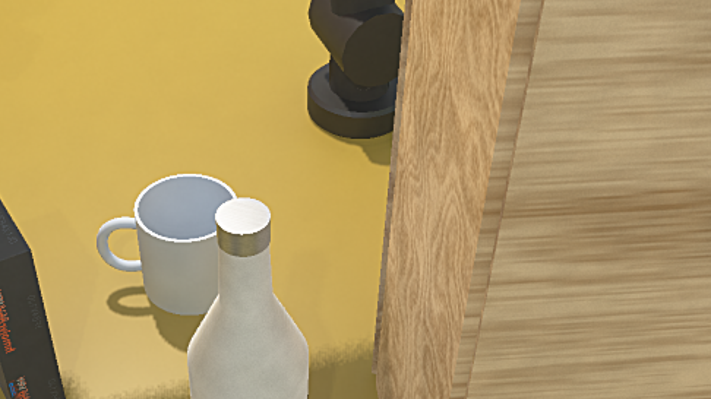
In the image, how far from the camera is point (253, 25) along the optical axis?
1.284 meters

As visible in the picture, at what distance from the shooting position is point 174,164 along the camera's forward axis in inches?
42.25

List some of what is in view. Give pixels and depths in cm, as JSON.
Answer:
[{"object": "mug", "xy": [171, 262], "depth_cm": 87.2}, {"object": "box", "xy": [2, 297], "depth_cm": 73.3}]

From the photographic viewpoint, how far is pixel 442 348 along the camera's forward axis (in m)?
0.591

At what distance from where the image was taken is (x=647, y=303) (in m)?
0.540

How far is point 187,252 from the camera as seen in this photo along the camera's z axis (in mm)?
863

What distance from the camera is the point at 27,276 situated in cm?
73.5

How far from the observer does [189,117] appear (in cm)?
113.6
